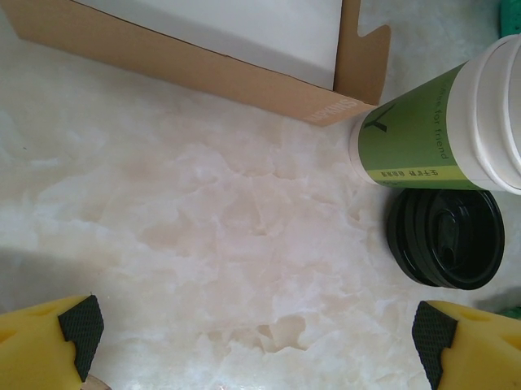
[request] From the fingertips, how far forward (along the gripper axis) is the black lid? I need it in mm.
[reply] 154mm.
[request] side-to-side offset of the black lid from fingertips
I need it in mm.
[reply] 155mm to the right.
